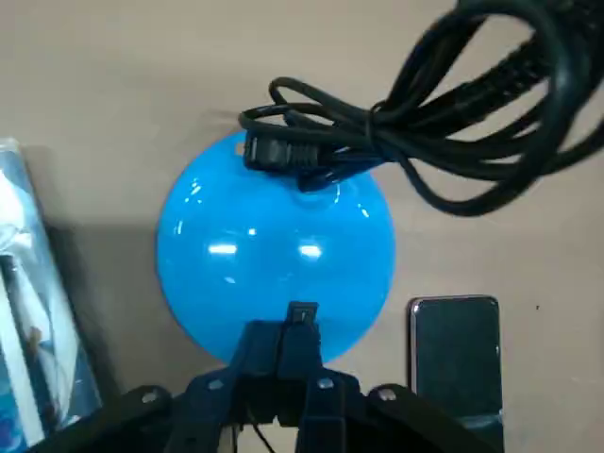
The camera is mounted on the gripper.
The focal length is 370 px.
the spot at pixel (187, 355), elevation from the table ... 0.0 inches.
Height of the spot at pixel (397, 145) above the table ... 4.5 inches.
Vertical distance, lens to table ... 8.0 inches.
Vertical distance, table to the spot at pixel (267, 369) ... 3.7 inches.
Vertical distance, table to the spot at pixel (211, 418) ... 4.6 inches.
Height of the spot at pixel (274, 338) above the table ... 3.1 inches.
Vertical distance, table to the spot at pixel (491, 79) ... 5.5 inches.
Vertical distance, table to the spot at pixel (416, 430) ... 5.2 inches.
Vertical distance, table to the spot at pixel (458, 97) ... 5.2 inches.
